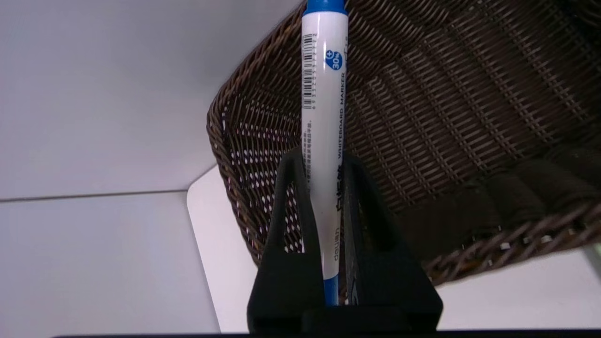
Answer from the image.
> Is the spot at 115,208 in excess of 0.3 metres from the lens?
Yes
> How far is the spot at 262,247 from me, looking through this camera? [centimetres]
24.2 centimetres
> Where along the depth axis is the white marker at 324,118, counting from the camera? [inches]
4.5 inches
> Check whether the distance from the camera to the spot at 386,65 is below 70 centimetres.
Yes
